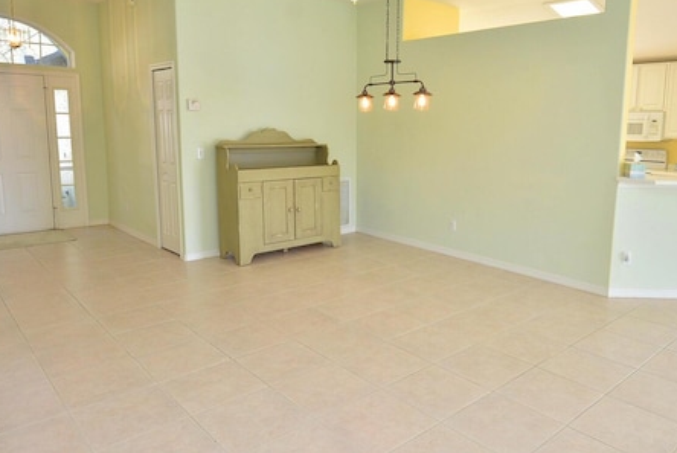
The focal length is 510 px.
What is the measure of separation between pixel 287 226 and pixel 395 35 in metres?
2.55

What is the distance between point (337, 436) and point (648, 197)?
3.24m

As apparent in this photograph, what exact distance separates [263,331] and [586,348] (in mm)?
2179

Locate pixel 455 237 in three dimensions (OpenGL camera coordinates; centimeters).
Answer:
(129, -11, -549)

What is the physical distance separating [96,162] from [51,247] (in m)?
1.55

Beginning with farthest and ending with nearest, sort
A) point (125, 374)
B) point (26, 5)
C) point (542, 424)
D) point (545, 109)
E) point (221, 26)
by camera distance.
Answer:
point (26, 5), point (221, 26), point (545, 109), point (125, 374), point (542, 424)

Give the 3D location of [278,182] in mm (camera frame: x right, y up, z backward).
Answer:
(-621, 477, -5445)

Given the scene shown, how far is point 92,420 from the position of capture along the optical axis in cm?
266

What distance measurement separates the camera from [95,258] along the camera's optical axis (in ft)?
18.4

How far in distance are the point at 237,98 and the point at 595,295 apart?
13.3 feet

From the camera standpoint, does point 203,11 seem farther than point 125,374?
Yes

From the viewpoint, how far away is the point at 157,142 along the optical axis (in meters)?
5.78

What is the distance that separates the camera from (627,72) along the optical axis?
3829mm

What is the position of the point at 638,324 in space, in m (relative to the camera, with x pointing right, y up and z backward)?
(2.21, -0.72, -3.57)

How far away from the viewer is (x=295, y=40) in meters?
5.78

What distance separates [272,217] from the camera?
17.9 ft

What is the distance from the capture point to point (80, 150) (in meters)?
7.04

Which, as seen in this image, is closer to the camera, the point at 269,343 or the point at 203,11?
the point at 269,343

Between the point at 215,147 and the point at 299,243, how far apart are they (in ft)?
4.45

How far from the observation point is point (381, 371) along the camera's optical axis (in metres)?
3.03

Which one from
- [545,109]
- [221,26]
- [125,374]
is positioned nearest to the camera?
[125,374]

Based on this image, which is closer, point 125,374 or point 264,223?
point 125,374

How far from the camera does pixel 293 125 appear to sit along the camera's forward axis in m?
5.98
